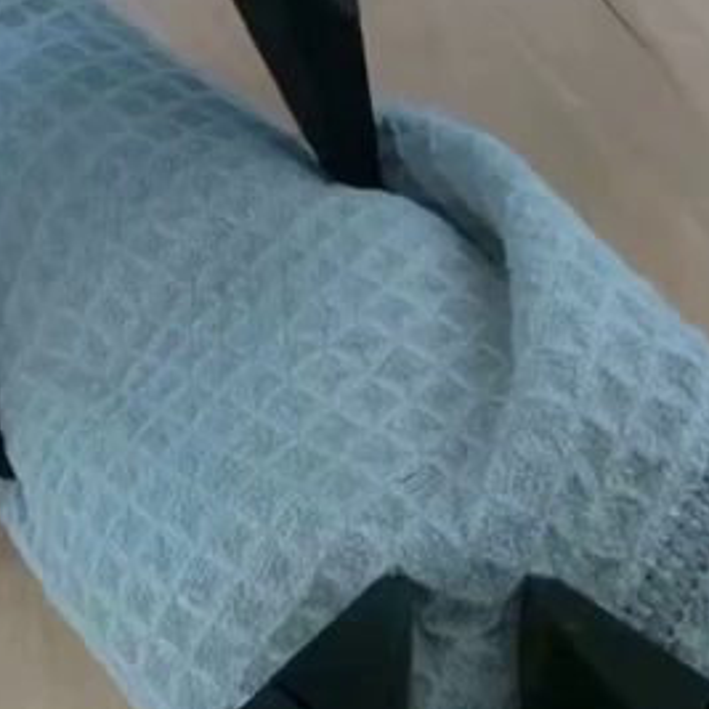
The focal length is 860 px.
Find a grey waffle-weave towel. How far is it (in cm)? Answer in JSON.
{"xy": [333, 383], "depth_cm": 12.2}
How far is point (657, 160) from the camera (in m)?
0.163
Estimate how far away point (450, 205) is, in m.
0.140
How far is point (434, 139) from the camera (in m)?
0.142
